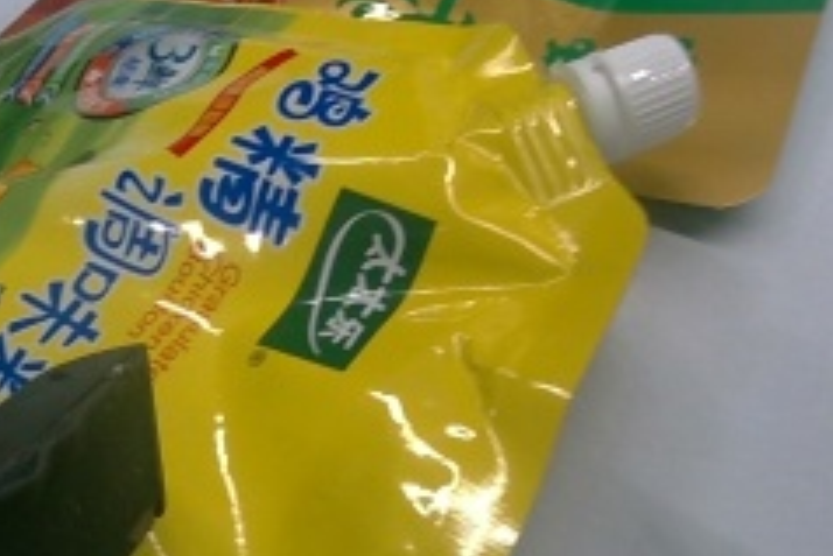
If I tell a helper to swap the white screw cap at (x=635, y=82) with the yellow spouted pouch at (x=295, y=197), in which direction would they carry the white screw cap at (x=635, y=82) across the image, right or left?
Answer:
Left
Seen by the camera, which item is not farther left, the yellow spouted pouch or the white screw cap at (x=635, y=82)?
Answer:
The white screw cap
